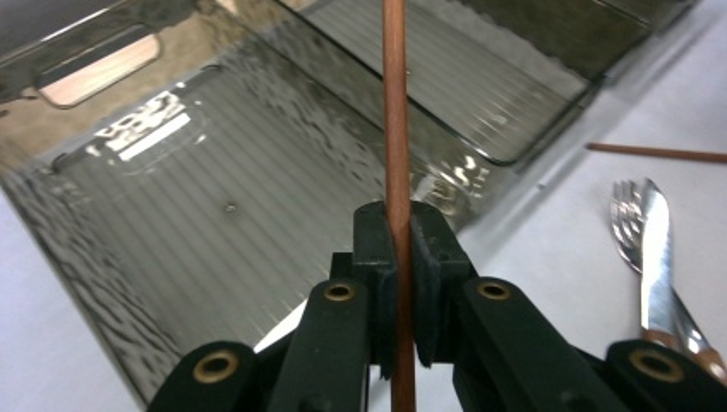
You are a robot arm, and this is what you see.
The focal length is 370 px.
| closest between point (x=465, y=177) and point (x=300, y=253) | point (x=465, y=177) |
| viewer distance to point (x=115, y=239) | 24.4 centimetres |
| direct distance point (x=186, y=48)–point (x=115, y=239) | 15.8 centimetres |
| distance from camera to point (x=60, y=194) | 24.5 centimetres |
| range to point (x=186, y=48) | 29.6 centimetres |
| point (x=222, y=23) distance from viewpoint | 25.6 centimetres |
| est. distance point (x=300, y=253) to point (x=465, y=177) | 11.2 centimetres |
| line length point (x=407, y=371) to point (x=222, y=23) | 25.9 centimetres |
